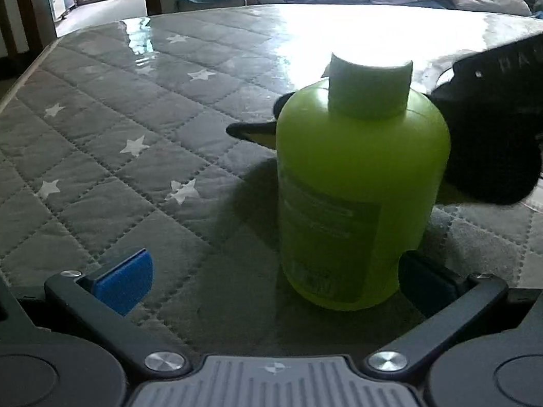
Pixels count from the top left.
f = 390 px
> Compute the depth of the bottle at (362, 146) in camera coordinates.
11.3 centimeters
> How wide is the bottle at (362, 146), for grasping purposes?
5.6 centimeters
